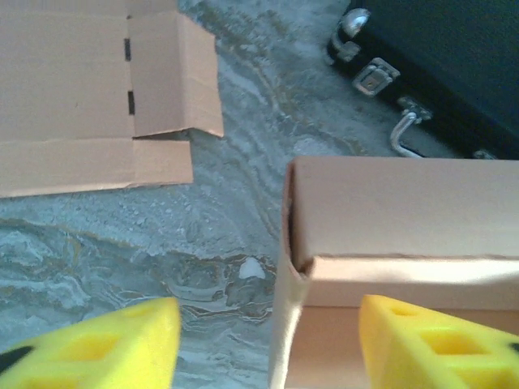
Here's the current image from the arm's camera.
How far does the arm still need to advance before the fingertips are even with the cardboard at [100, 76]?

18.8 centimeters

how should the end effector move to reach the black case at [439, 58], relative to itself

14.6 centimeters right; 6.1 centimeters up; 22.6 centimeters forward

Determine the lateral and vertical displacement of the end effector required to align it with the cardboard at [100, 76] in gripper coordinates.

12.9 centimeters left; 4.9 centimeters up

